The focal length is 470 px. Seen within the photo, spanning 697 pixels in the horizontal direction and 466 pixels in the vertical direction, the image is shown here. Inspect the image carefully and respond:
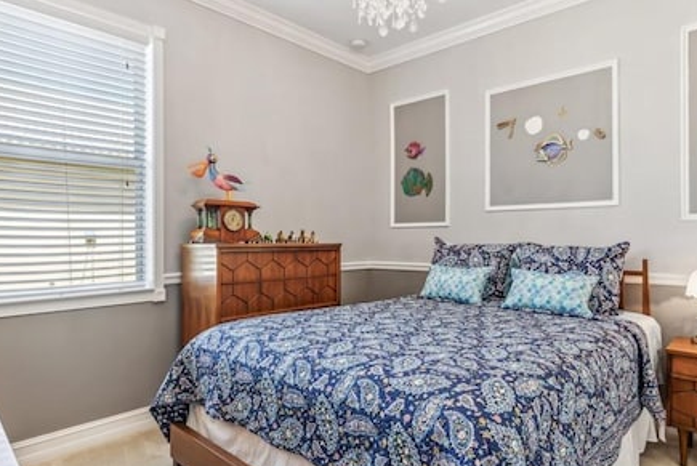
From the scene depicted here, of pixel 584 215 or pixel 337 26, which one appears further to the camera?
pixel 337 26

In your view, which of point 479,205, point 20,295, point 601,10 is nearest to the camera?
point 20,295

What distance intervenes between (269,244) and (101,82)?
1386mm

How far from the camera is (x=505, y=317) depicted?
246 cm

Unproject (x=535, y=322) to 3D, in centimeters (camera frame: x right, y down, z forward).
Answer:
(95, 45, 231)

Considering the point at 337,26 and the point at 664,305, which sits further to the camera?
the point at 337,26

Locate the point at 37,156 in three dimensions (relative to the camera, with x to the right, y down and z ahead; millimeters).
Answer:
(-1695, -419, 2682)

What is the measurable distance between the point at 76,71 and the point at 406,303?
2.40 metres

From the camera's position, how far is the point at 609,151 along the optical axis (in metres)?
3.03

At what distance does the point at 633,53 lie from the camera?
2940mm

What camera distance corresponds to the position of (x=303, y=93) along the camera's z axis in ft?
13.1

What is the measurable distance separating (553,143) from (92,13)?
3.06 meters

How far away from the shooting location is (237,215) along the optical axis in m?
3.22

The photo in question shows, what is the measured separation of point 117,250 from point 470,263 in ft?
7.48

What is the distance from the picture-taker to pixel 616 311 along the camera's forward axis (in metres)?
2.61

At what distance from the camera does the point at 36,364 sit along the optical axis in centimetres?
263

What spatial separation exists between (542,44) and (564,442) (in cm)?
293

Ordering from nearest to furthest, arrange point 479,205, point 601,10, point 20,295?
point 20,295 < point 601,10 < point 479,205

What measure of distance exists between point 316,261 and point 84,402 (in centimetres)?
164

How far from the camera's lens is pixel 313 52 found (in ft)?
13.3

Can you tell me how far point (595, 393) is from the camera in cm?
169

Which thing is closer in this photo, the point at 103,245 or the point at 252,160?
the point at 103,245

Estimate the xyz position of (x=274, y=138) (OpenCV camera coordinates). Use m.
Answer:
(-0.58, -0.75, 3.78)
